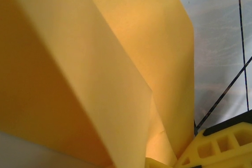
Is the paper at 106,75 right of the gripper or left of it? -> left
